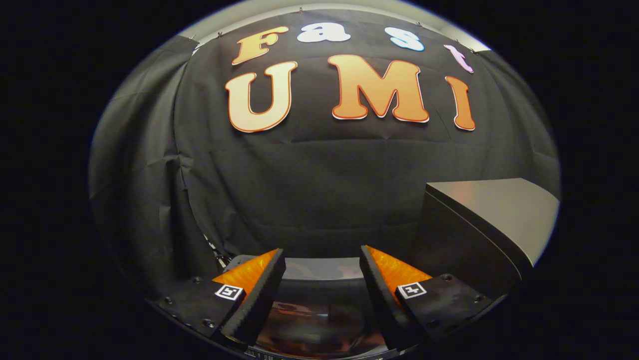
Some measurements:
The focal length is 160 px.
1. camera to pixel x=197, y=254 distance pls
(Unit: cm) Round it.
63 cm
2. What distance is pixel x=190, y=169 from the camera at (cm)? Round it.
61 cm
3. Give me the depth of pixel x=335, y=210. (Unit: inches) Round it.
28 in
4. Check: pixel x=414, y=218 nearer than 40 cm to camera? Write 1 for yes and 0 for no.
0
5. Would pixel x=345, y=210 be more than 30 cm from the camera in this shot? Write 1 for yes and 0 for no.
1
